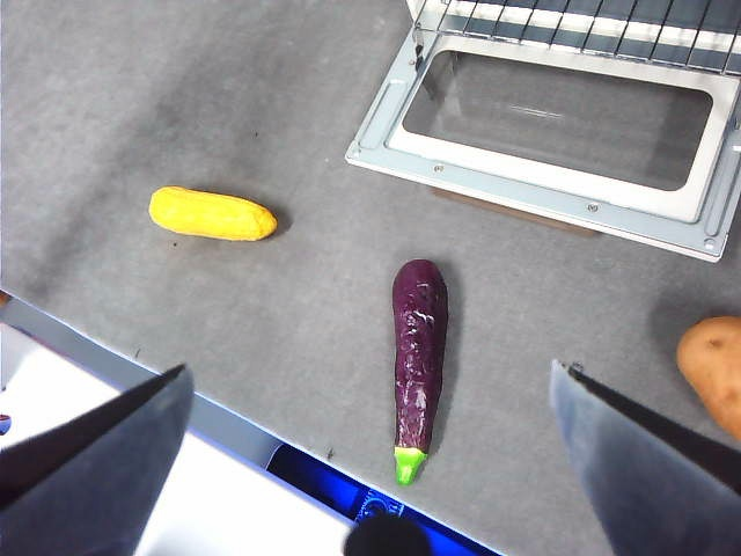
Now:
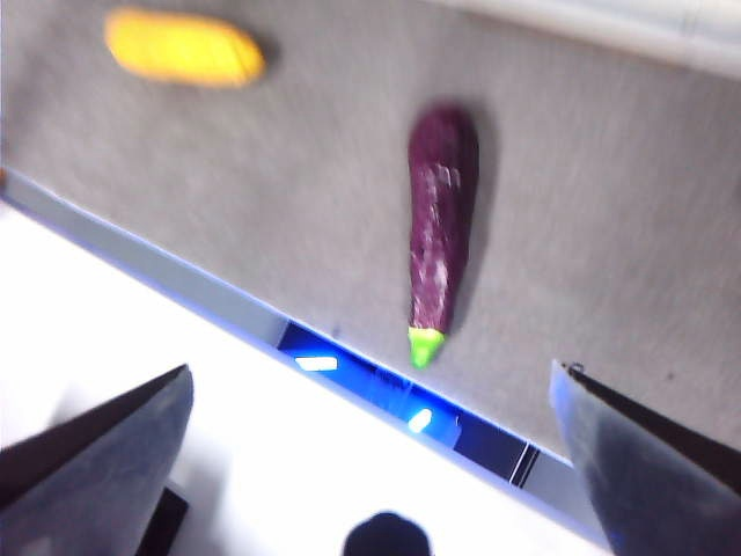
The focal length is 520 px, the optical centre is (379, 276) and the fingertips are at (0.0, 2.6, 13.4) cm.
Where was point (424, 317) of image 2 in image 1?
[408, 438]
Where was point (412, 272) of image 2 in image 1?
[397, 399]
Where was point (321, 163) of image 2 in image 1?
[320, 307]
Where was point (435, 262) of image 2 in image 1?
[416, 390]
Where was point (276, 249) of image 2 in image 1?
[279, 380]
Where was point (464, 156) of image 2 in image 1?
[437, 301]
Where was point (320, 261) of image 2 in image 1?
[318, 390]
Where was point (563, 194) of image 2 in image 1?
[514, 333]
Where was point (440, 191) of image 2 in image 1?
[418, 329]
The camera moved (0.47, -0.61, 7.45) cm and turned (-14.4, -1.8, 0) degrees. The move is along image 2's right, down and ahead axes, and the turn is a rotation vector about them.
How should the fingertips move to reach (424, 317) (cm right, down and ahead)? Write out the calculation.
In image 1: (408, 438)
Lens distortion: small, but the point shifts too little to triangulate reliably
Estimated depth: about 31.9 cm
Right of the camera = (x - centre x) * depth / focal length = (424 - 379) * 31.9 / 520 = 2.8 cm
Down from the camera = (y - centre y) * depth / focal length = (317 - 276) * 31.9 / 520 = 2.5 cm
From the fingertips = (right, down, depth) - fingertips = (2.8, 2.5, 31.9) - (0.0, 2.6, 13.4) = (2.8, -0.1, 18.5) cm
Between the fingers? no
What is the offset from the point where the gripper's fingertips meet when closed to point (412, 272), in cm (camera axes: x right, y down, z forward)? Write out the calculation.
In image 1: (397, 399)
Lens distortion: small
Without the rotation = (397, 399) rotated by (14.4, 1.8, 0) degrees = (413, 266)
Shift in y = 266 - 272 = -6 px, too small to triangulate
Estimated depth: about 32.2 cm
Right of the camera = (x - centre x) * depth / focal length = (412 - 379) * 32.2 / 520 = 2.0 cm
Down from the camera = (y - centre y) * depth / focal length = (272 - 276) * 32.2 / 520 = -0.2 cm
From the fingertips = (right, down, depth) - fingertips = (2.0, -0.2, 32.2) - (0.0, 2.6, 13.4) = (2.0, -2.8, 18.8) cm
Between the fingers? no
